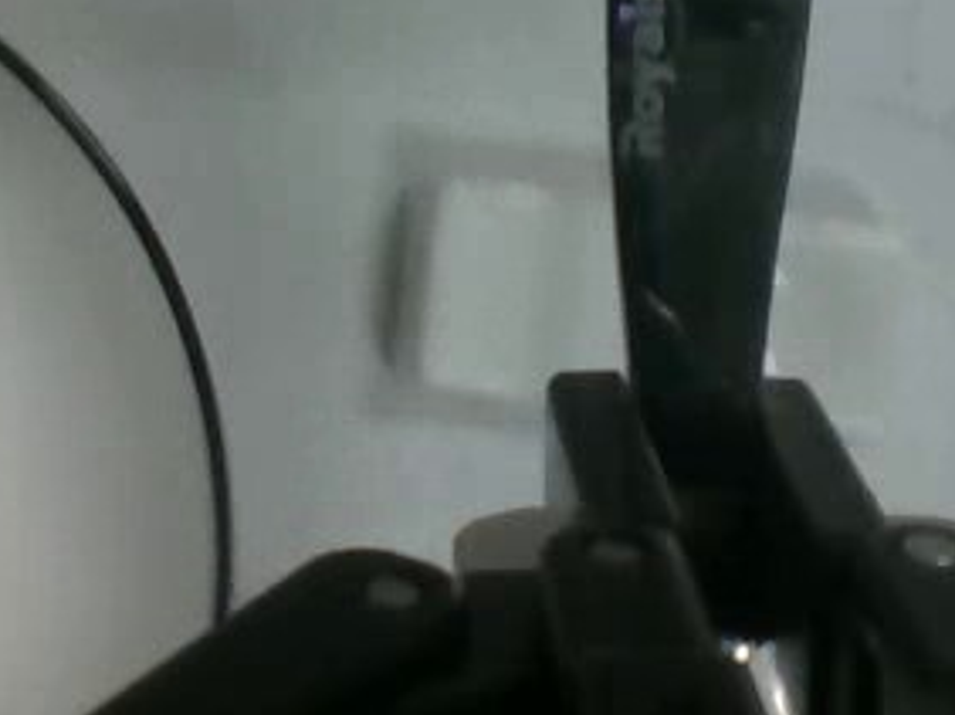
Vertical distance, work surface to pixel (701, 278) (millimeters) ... 130
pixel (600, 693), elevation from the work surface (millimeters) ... 189
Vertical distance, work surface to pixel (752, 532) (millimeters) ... 138
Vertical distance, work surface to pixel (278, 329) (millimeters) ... 0
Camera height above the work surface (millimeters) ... 302
